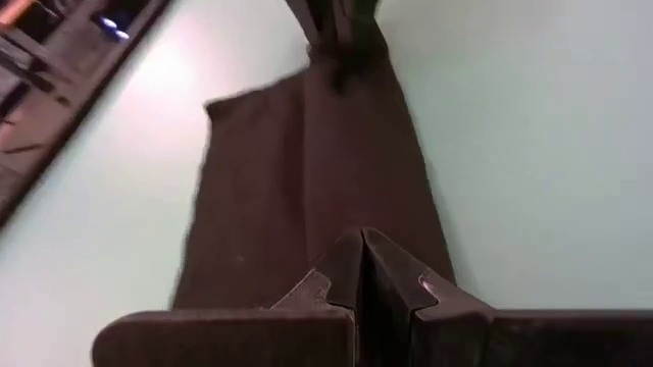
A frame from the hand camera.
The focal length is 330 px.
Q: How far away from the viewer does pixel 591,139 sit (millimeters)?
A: That's 167 millimeters.
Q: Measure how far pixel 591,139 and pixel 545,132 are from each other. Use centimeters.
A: Roughly 2 centimeters.
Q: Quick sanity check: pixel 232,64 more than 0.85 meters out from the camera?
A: No.
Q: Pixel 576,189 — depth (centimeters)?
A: I'd estimate 16 centimeters.
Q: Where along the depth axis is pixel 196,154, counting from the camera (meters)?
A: It's about 0.30 meters away.
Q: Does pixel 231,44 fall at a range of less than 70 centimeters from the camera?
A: Yes.
